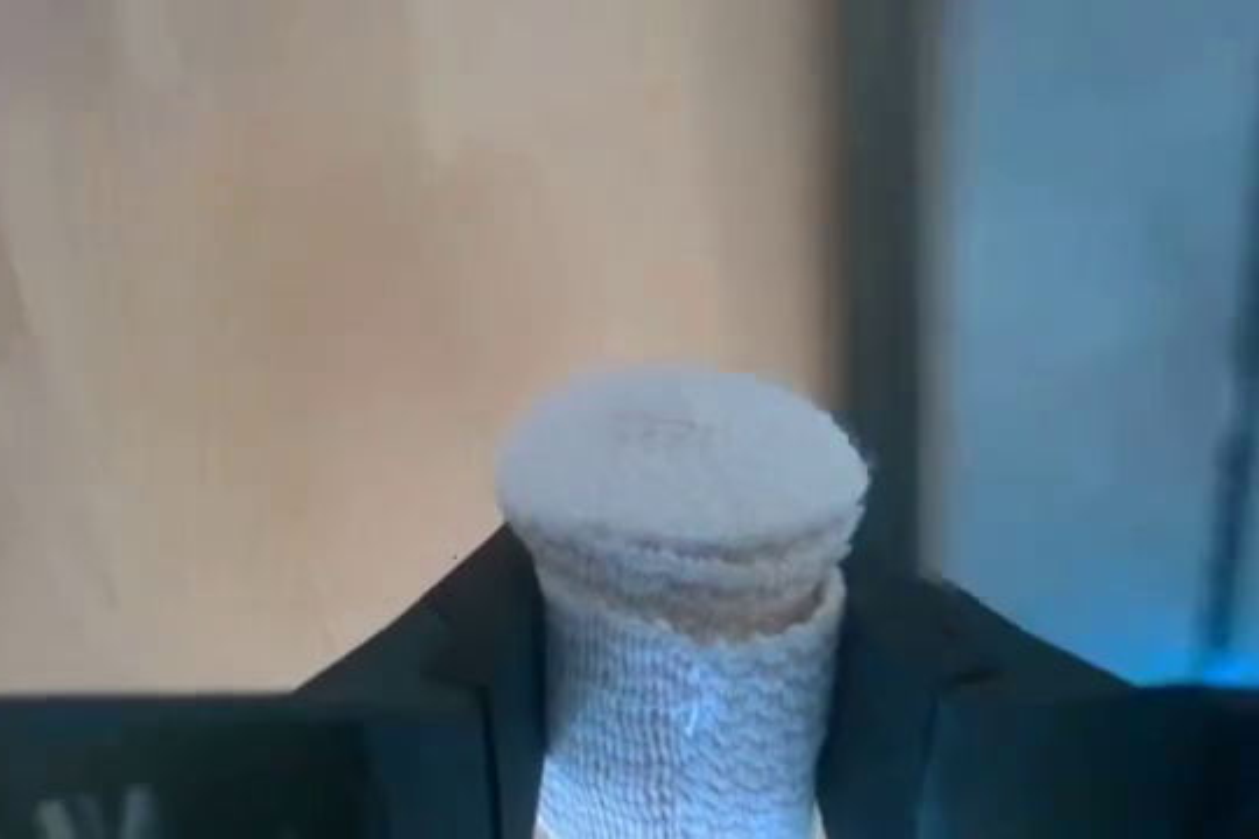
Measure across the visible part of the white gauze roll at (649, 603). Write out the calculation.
Actual span ≈ 3.0 cm
Endpoints: (544, 603), (845, 603)
Span in pixels = 845 − 544 = 301 px
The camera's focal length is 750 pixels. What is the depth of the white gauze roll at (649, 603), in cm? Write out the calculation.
Depth = focal length × actual span / span in pixels = 750 × 3.0 / 301 = 7.5 cm
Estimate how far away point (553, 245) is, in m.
0.175
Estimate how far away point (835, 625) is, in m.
0.074
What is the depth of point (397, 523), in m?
0.185
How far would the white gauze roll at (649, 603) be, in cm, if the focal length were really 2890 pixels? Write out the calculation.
Depth = focal length × actual span / span in pixels = 2890 × 3.0 / 301 = 28.8 cm
